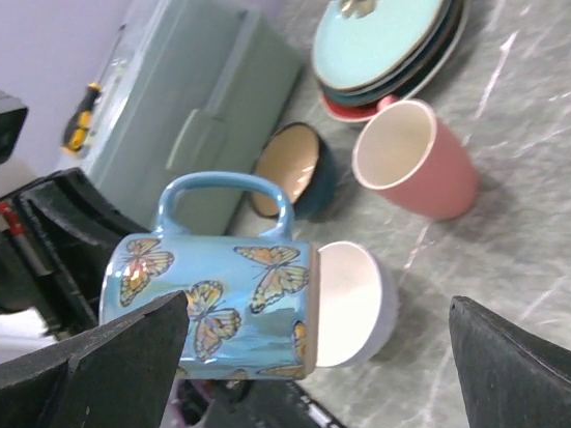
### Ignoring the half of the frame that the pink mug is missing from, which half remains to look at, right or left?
right

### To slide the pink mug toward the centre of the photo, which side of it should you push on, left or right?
right

